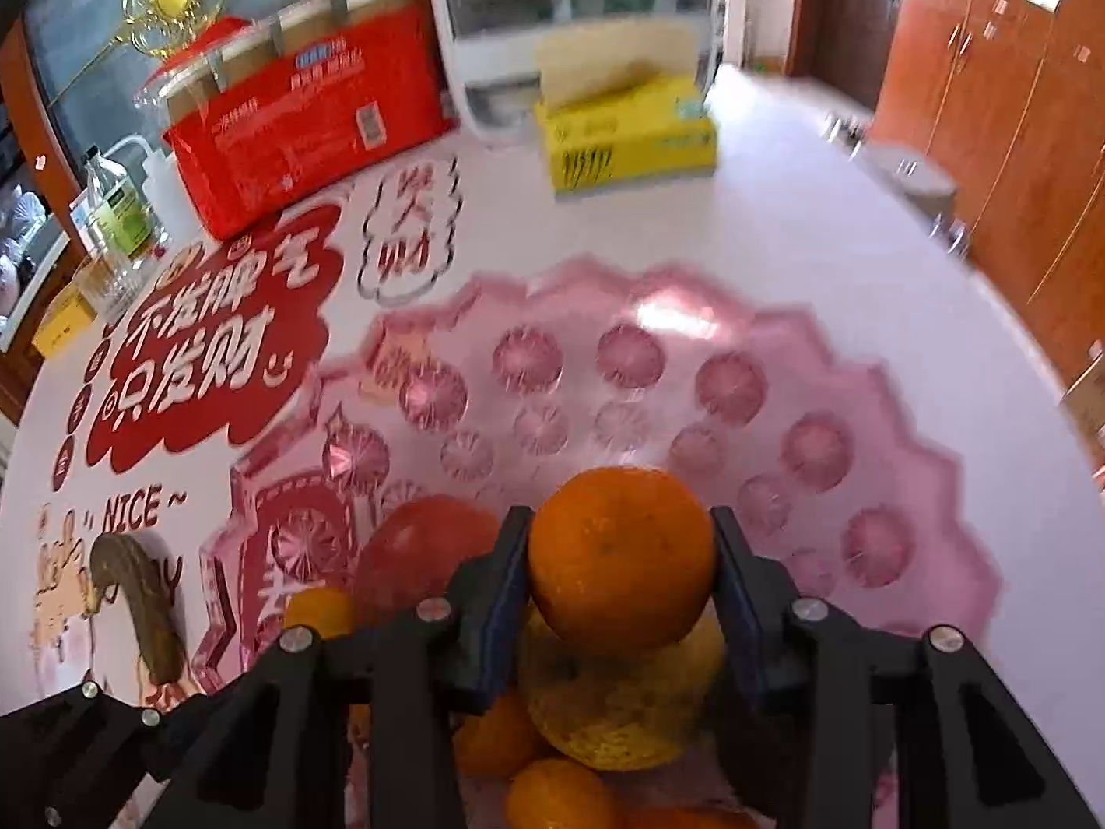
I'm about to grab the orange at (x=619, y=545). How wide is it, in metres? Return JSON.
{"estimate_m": 0.041}
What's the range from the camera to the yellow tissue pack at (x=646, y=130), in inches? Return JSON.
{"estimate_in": 12.1}
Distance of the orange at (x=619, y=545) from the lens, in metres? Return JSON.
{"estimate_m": 0.093}
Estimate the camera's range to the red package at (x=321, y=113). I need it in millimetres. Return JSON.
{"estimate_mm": 327}
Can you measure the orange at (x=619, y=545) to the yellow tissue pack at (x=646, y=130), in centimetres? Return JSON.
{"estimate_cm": 31.0}
